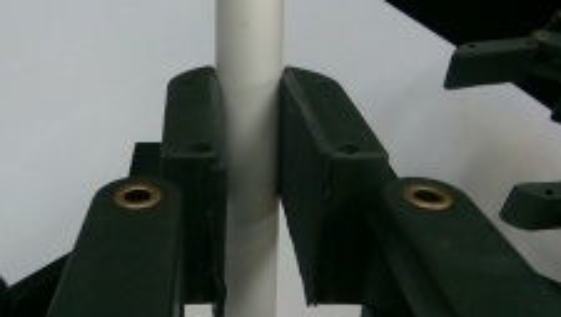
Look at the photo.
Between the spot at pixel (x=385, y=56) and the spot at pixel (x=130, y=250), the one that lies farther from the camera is the spot at pixel (x=385, y=56).
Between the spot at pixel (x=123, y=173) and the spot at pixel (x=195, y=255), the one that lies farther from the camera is the spot at pixel (x=123, y=173).
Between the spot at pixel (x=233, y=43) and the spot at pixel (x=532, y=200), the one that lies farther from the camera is the spot at pixel (x=532, y=200).
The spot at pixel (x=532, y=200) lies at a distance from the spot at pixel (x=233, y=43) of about 0.169 metres.
